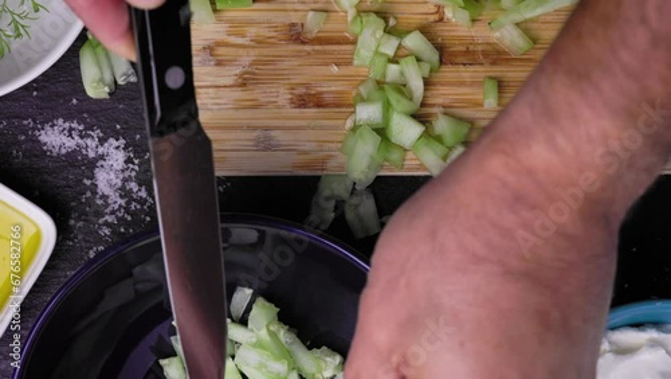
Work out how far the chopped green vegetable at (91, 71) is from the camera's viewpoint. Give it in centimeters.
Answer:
Along the camera's viewing axis, the chopped green vegetable at (91, 71) is 69.3 cm out.
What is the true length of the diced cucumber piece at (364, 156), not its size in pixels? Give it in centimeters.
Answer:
Taking its longest dimension, the diced cucumber piece at (364, 156) measures about 2.8 cm.
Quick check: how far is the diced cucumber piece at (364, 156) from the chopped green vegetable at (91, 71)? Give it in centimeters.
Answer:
Measured point to point, the diced cucumber piece at (364, 156) and the chopped green vegetable at (91, 71) are 13.9 cm apart.
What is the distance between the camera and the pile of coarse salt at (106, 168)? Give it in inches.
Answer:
In camera coordinates, the pile of coarse salt at (106, 168) has a depth of 27.8 in.
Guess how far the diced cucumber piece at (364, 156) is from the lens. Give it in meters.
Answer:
The distance between the lens and the diced cucumber piece at (364, 156) is 0.671 m.
